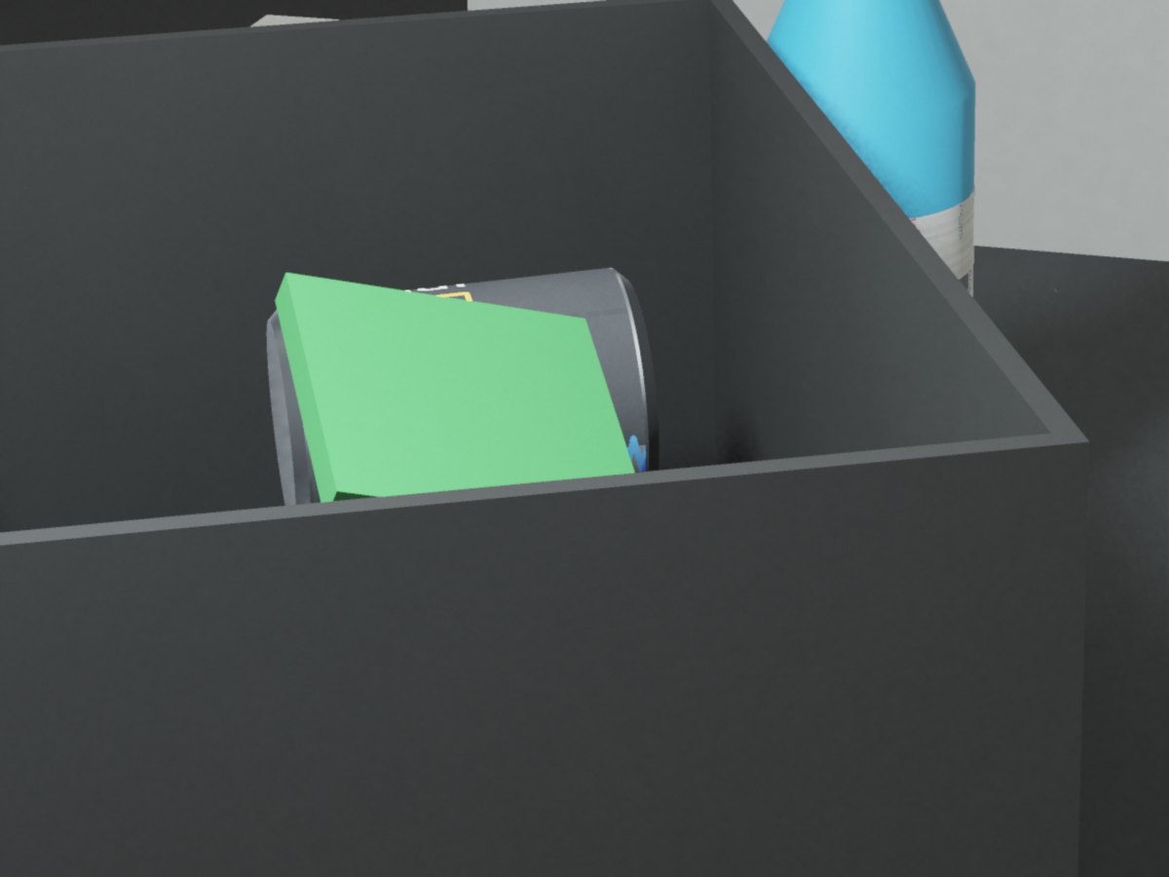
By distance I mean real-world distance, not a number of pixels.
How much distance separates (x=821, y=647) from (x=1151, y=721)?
1.211 ft

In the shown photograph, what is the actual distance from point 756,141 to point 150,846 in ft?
1.286

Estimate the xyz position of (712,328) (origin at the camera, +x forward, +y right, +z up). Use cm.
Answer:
(126.3, 4.4, 3.7)

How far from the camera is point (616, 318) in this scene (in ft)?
3.639

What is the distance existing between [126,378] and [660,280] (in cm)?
18.2

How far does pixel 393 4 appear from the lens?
5.116 meters

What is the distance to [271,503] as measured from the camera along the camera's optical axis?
4.129ft

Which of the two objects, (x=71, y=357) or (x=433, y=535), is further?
(x=71, y=357)

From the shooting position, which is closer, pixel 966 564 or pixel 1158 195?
pixel 966 564

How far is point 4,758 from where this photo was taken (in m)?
0.843

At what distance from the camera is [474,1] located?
256.2 centimetres

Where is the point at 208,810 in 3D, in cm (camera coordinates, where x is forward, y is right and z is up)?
(85.7, -8.7, -8.6)

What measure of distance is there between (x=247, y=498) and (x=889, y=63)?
261 millimetres

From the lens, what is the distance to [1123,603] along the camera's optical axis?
129.6cm

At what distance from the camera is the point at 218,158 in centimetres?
121.0

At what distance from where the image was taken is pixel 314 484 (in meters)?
1.094

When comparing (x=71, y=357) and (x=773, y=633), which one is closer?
(x=773, y=633)

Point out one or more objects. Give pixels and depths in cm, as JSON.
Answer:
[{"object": "tile", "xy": [442, 392], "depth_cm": 98.9}]
